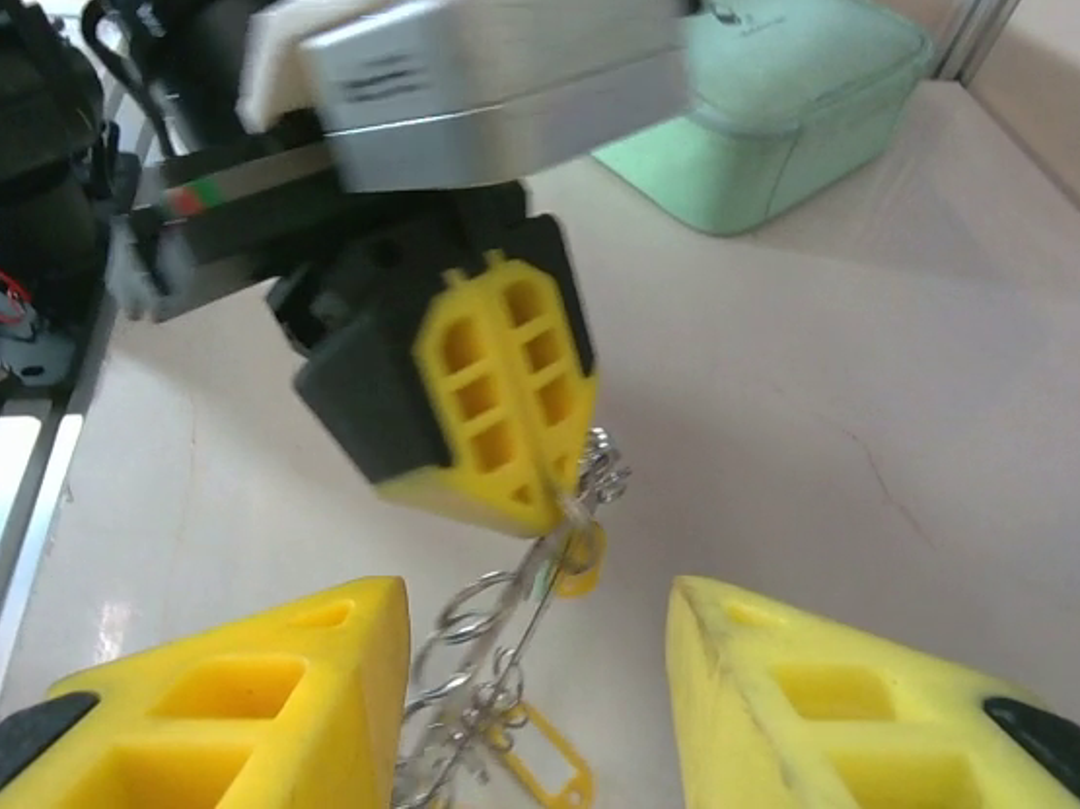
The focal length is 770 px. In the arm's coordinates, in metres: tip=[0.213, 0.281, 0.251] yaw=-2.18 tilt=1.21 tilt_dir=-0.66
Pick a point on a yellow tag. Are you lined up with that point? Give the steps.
Yellow tag: pixel (543, 774)
Where the gripper would land if lowered vertically: below the image
Gap right in the image ≈ 0.036 m
Gap up in the image ≈ 0.036 m
Image right, in the arm's axes = (cos(yaw), sin(yaw)) = (cos(-2.18), sin(-2.18)) = (-0.572, -0.820)
Image up, in the arm's axes = (-sin(yaw), cos(yaw)) = (0.820, -0.572)
Move = gap right · image right + gap up · image up = 0.036 · (-0.572, -0.820) + 0.036 · (0.820, -0.572) = (0.009, -0.050) m
Target = tip + move = (0.213, 0.281) + (0.009, -0.050) = (0.222, 0.231) m
Distance to move = √(0.009² + (-0.050)²) = 0.051 m
Lined up (within 0.02 m)? 0.051 ≥ 0.02, so no
